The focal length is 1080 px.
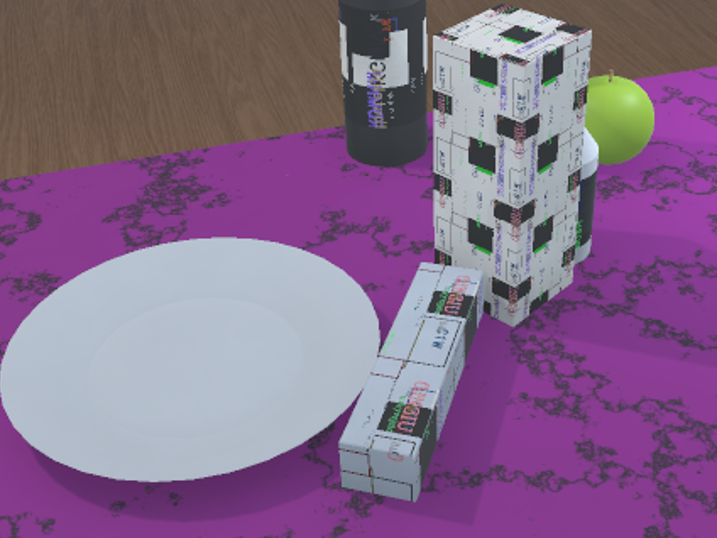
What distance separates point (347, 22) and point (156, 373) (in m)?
0.348

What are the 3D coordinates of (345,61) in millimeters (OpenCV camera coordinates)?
(-11, -181, 936)

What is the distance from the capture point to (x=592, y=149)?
0.794 metres

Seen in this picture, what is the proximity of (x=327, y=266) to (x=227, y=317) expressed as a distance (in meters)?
0.083

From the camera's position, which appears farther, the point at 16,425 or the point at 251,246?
the point at 251,246

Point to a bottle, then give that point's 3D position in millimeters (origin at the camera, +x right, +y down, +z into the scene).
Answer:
[383, 10], at (20, -214, 887)

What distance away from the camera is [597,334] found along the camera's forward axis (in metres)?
0.768

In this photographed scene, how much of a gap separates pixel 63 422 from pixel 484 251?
306 mm

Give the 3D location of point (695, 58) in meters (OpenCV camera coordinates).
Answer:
(0.831, -0.518, 2.627)

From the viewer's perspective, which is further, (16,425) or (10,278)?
(10,278)

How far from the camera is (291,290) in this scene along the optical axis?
31.83 inches

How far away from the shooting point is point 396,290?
32.32 inches

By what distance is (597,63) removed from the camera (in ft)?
8.621

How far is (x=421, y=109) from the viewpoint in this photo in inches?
37.79

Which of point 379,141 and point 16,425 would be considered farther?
point 379,141

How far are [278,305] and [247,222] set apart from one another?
5.08 inches

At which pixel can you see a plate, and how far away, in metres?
[190, 359], 0.759 metres

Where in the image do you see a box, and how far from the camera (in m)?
(413,383), 0.677 m

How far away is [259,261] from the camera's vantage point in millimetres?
832

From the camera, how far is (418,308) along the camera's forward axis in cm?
73.8
